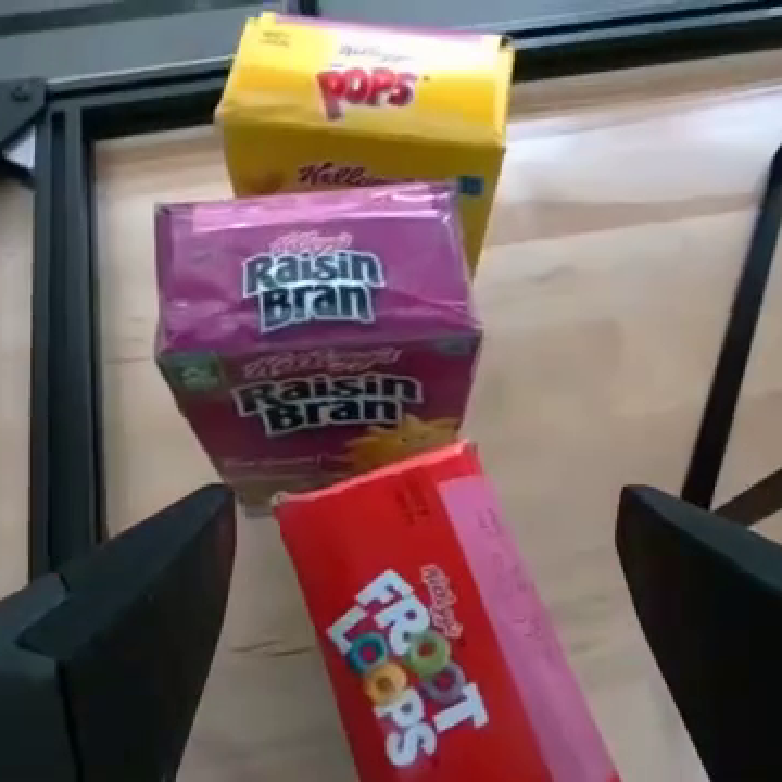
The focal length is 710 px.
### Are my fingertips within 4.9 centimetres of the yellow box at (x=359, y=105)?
no

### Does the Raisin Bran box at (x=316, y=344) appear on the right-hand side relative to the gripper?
no

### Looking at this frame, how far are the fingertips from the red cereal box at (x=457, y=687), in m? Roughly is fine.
0.03

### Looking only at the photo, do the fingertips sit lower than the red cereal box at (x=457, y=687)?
no

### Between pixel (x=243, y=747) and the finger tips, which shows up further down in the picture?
pixel (x=243, y=747)

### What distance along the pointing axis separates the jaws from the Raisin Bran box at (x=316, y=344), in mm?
51

